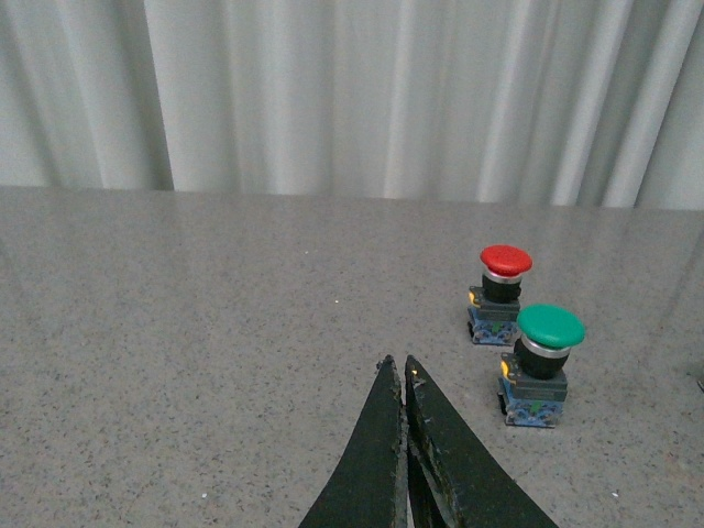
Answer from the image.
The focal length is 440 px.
Q1. When adding a border on one side to centre the green button at (548, 325), which side is left without a border, right or left?
A1. left

Q2. If a crop mistakenly cut the green button at (548, 325) out of the photo, which half was kept, right or left?
A2. left

